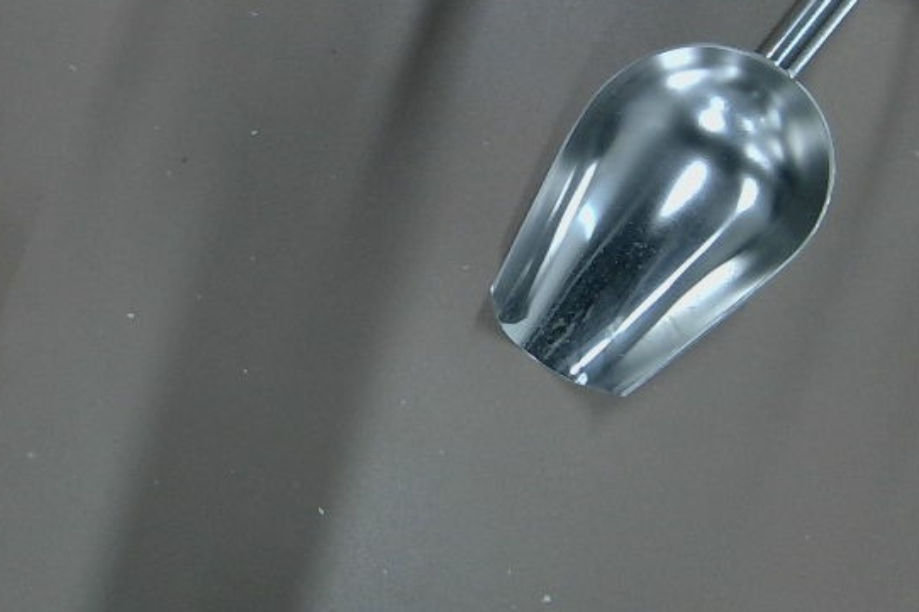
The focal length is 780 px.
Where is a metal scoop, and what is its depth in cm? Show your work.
Pixel: (689, 182)
Opposite edges: (684, 46), (825, 211)
Size in the image = sqrt((825 - 684)^2 + (211 - 46)^2) = 217 px
Physical size ≈ 7.9 cm
Depth = focal length * physical size / size in the image = 780 * 7.9 / 217 = 28.4 cm
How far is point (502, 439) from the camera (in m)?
0.329
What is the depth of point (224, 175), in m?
0.337
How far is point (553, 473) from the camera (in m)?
0.328
